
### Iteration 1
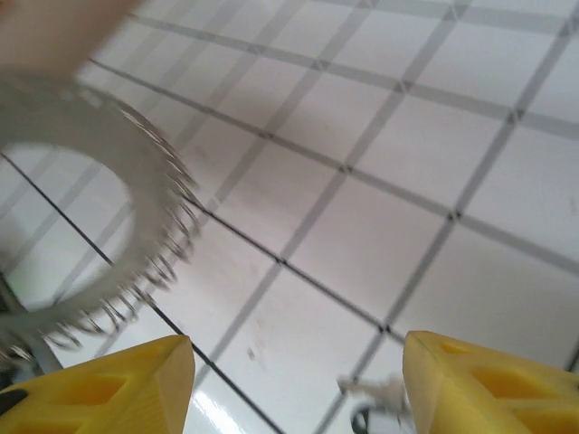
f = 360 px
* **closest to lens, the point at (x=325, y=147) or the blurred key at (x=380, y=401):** the blurred key at (x=380, y=401)

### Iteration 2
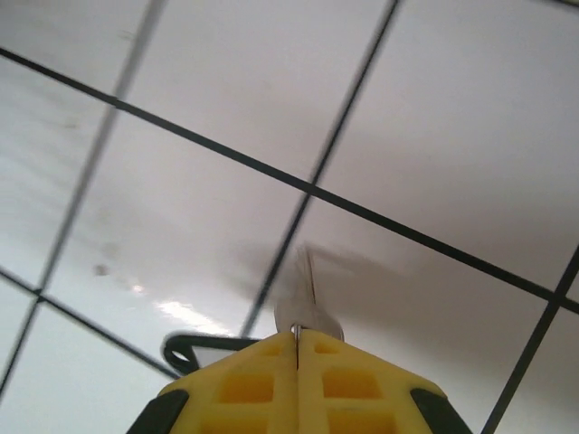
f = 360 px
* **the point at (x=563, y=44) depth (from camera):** 5.1 in
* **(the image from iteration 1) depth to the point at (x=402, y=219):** 11.1 in

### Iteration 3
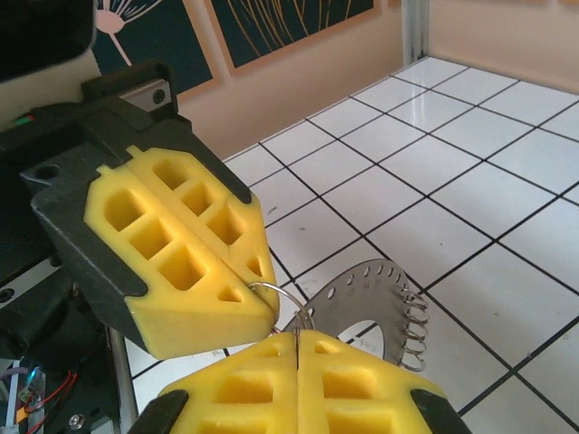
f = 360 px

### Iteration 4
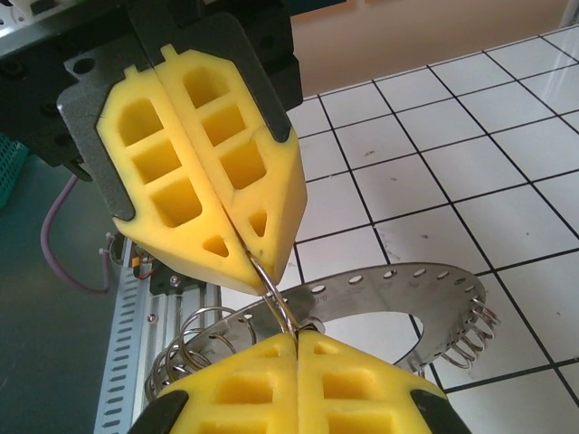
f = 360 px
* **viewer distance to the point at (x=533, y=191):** 16.9 in
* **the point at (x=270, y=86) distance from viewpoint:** 3.6 in
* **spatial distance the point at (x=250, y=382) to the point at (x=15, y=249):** 24.5 in
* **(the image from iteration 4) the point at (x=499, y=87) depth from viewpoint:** 22.0 in

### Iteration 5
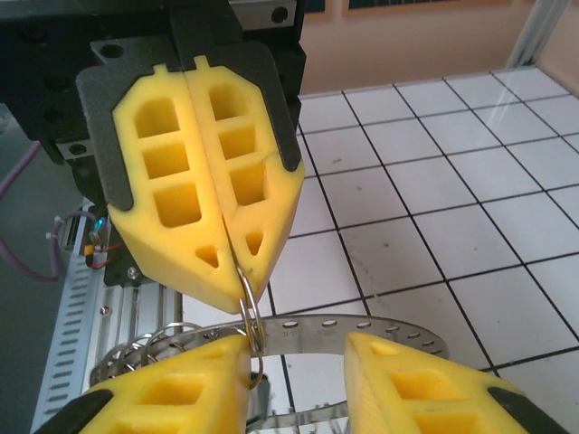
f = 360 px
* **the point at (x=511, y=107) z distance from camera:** 24.4 in
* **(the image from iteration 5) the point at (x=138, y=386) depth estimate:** 2.6 in

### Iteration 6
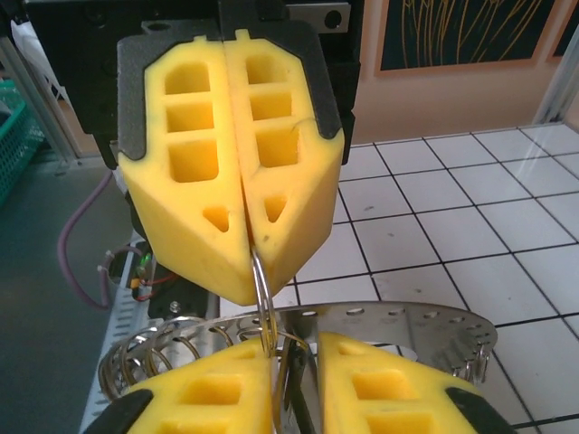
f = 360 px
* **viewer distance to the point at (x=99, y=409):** 14.3 in
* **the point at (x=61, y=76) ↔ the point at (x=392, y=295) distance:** 16.4 in
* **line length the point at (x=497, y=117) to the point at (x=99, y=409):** 34.7 in
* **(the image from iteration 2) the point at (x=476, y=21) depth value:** 5.3 in
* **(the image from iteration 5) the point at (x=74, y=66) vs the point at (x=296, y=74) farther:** the point at (x=296, y=74)
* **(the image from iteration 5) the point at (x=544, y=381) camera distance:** 13.3 in
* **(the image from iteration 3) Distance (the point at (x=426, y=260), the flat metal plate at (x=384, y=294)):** 10.1 in
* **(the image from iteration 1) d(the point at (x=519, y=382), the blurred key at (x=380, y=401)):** 7.4 in
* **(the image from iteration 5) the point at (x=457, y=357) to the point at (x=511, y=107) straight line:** 19.0 in
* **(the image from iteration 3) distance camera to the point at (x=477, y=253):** 14.7 in
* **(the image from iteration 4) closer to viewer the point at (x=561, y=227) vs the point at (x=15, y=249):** the point at (x=561, y=227)
